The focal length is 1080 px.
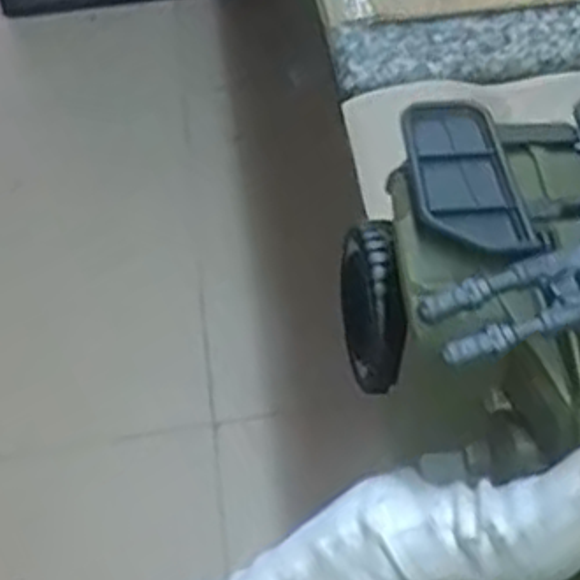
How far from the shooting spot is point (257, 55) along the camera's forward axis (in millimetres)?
1709

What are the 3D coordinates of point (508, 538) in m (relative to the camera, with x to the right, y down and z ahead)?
(0.045, 0.051, 0.222)

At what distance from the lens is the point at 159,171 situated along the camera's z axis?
1832mm

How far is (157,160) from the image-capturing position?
1.818 metres

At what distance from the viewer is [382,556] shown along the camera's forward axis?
23.8 centimetres

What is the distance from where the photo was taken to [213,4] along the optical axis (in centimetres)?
172.8

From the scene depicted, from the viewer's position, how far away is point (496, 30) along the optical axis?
57.9 cm

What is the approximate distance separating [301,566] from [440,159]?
0.099 m

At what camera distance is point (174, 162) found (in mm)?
1825

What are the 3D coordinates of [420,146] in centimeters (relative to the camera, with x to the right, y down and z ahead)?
(3.1, -3.4, 25.4)

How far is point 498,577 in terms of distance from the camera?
0.745ft

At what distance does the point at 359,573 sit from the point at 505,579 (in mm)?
32

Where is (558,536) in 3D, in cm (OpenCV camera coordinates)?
(5.4, 5.0, 21.8)

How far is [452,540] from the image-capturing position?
0.231 metres
